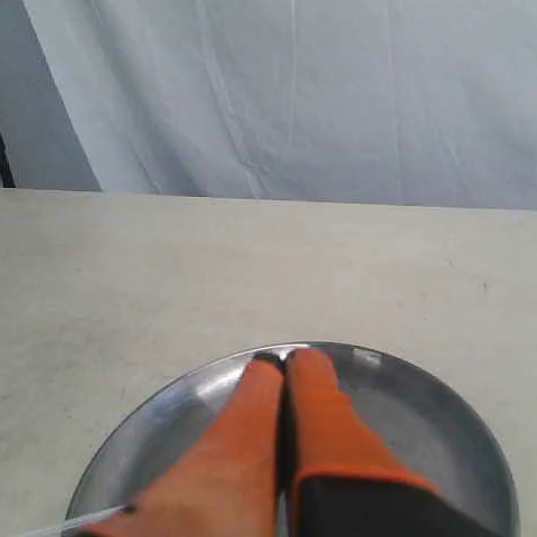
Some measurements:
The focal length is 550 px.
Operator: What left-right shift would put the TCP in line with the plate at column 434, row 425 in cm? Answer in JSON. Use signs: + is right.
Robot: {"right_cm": 10.0}
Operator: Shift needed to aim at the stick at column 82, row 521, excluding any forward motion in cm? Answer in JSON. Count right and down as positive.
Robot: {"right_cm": -12.0, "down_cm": 20.0}
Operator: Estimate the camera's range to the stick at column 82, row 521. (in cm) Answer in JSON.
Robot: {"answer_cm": 33.3}
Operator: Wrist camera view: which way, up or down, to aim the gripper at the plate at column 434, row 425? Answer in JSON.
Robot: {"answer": "down"}
